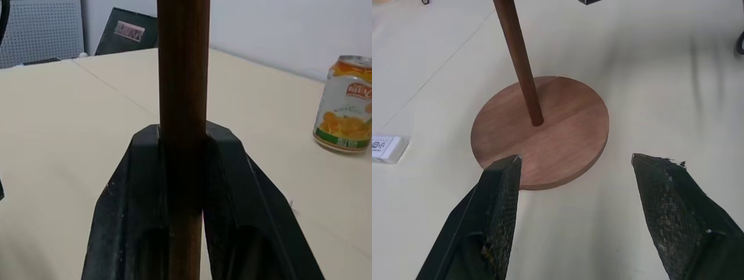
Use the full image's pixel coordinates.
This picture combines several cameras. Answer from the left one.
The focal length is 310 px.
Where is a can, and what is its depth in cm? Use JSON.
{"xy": [352, 103], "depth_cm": 35.0}
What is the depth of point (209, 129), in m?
0.084
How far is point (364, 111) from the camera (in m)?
0.347
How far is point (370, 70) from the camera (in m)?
0.340
